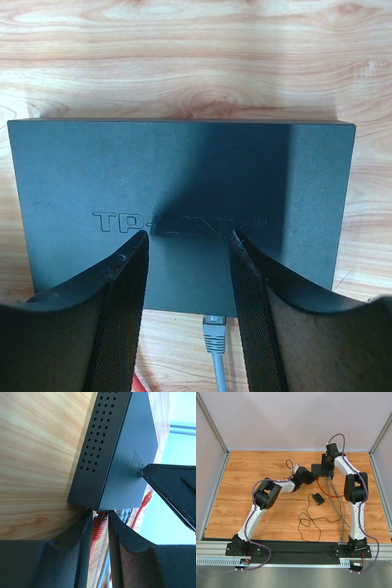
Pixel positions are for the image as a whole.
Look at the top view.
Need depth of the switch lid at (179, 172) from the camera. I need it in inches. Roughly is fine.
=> That's 6 inches.
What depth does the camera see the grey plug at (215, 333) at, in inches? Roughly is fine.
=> Close to 7 inches.
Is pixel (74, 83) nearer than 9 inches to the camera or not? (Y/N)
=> Y.
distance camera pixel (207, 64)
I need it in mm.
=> Depth: 153 millimeters.
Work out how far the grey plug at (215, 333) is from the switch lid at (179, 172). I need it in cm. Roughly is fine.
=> Straight line: 10 centimeters.
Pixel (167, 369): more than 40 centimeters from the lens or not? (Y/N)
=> N.
